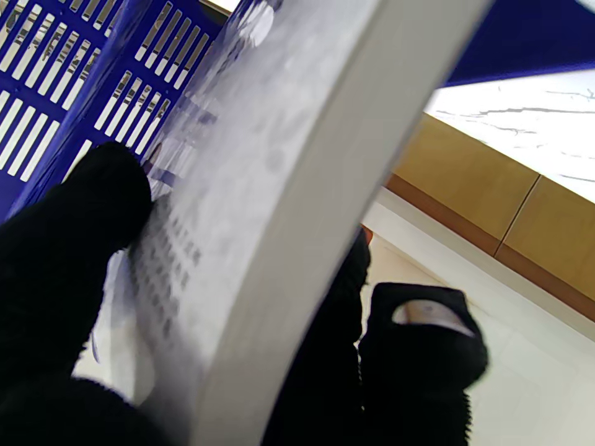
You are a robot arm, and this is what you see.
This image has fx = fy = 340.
Along the viewing direction, how far away is the spot at pixel <488, 300>? About 52.5 centimetres
Roughly how far is the spot at pixel <541, 129> from the spot at pixel <572, 215> in the actual scene? About 34.5 centimetres
Depth reading at the spot at pixel <516, 324>? About 52.9 centimetres
Depth reading at the spot at pixel <555, 174>? About 32.8 centimetres
I want the one farther from the camera, the spot at pixel <541, 129> or the spot at pixel <594, 393>. The spot at pixel <594, 393>
